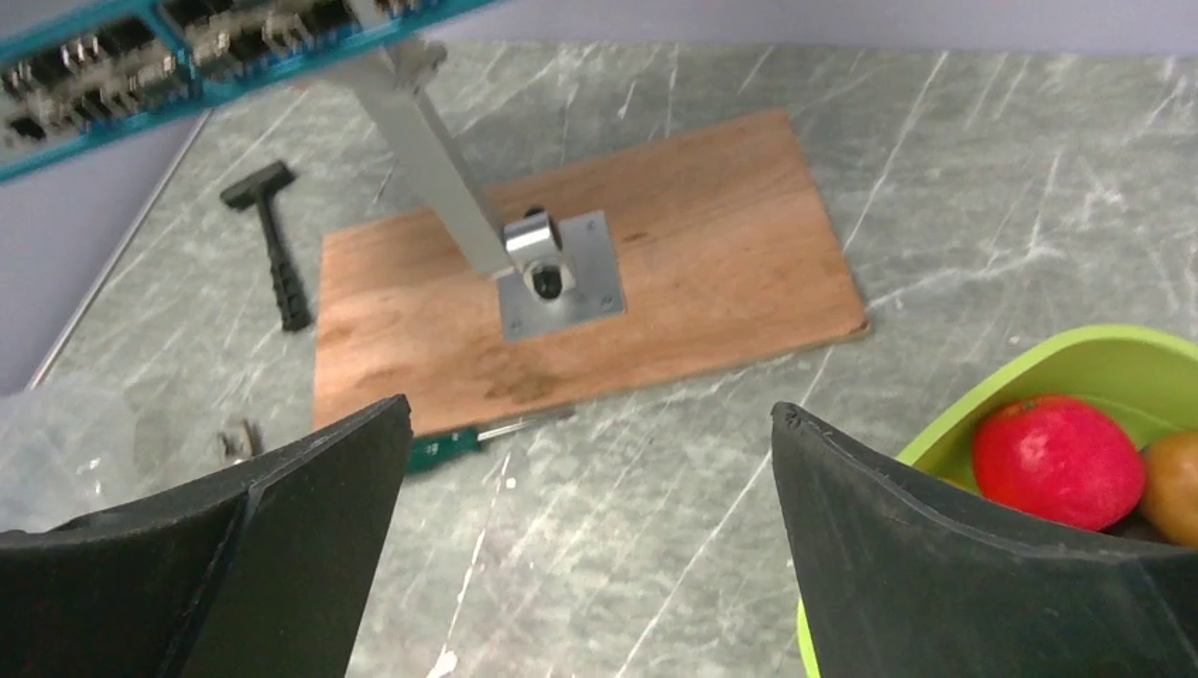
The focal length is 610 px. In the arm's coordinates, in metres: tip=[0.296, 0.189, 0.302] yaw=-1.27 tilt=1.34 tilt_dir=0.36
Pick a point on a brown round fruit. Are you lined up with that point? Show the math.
Brown round fruit: pixel (1173, 488)
Where the gripper would land if lowered vertically: (709, 555)
Error right in the image ≈ 0.248 m
Error up in the image ≈ 0.022 m
Image right, in the arm's axes = (cos(yaw), sin(yaw)) = (cos(-1.27), sin(-1.27)) = (0.296, -0.955)
Image up, in the arm's axes = (-sin(yaw), cos(yaw)) = (0.955, 0.296)
Move = error right × image right + error up × image up = 0.248 × (0.296, -0.955) + 0.022 × (0.955, 0.296) = (0.094, -0.230) m
Goal = tip + move = (0.296, 0.189) + (0.094, -0.230) = (0.390, -0.041) m
Length of the move = √(0.094² + (-0.230)²) = 0.248 m
Lined up (within 0.02 m)? 0.248 ≥ 0.02, so no
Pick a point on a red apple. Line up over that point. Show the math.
Red apple: pixel (1054, 458)
Where the gripper would land if lowered vertically: (709, 555)
Error right in the image ≈ 0.191 m
Error up in the image ≈ 0.036 m
Image right, in the arm's axes = (cos(yaw), sin(yaw)) = (cos(-1.27), sin(-1.27)) = (0.296, -0.955)
Image up, in the arm's axes = (-sin(yaw), cos(yaw)) = (0.955, 0.296)
Move = error right × image right + error up × image up = 0.191 × (0.296, -0.955) + 0.036 × (0.955, 0.296) = (0.091, -0.172) m
Goal = tip + move = (0.296, 0.189) + (0.091, -0.172) = (0.387, 0.017) m
Length of the move = √(0.091² + (-0.172)²) = 0.195 m
Lined up before moving (within 0.02 m)? 0.195 ≥ 0.02, so no
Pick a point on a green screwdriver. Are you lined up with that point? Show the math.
Green screwdriver: pixel (444, 445)
Where the gripper would land if lowered vertically: (709, 555)
Error right in the image ≈ -0.191 m
Error up in the image ≈ 0.081 m
Image right, in the arm's axes = (cos(yaw), sin(yaw)) = (cos(-1.27), sin(-1.27)) = (0.296, -0.955)
Image up, in the arm's axes = (-sin(yaw), cos(yaw)) = (0.955, 0.296)
Move = error right × image right + error up × image up = -0.191 × (0.296, -0.955) + 0.081 × (0.955, 0.296) = (0.021, 0.206) m
Goal = tip + move = (0.296, 0.189) + (0.021, 0.206) = (0.317, 0.395) m
Length of the move = √(0.021² + 0.206²) = 0.207 m
Lined up (within 0.02 m)? 0.207 ≥ 0.02, so no
